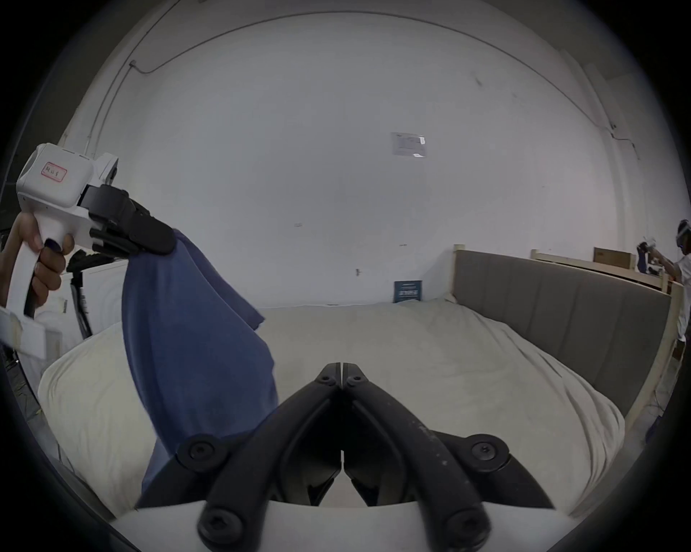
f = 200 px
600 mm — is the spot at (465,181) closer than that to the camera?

no

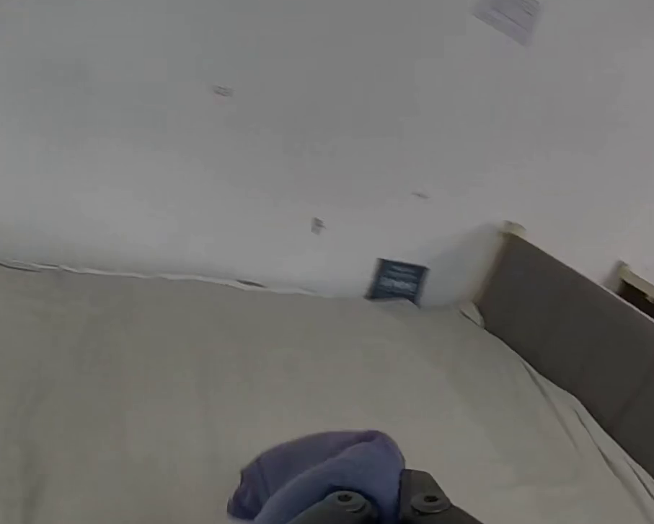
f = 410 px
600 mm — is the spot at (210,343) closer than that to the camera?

no

